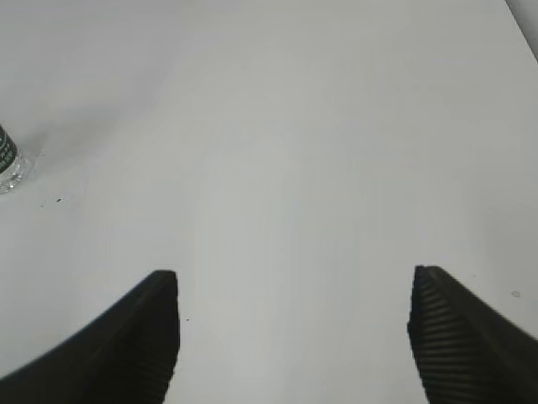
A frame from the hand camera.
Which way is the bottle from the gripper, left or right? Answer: left
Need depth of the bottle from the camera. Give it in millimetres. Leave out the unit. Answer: 429
